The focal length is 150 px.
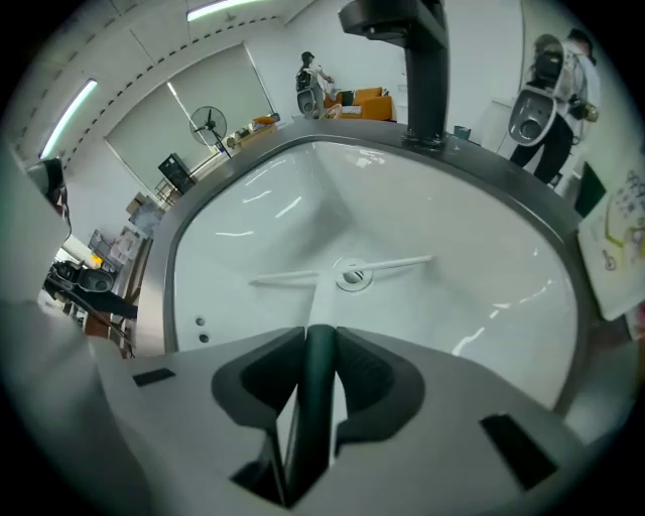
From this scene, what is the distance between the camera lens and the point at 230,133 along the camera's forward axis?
2529 millimetres

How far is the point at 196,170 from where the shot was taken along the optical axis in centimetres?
263.7
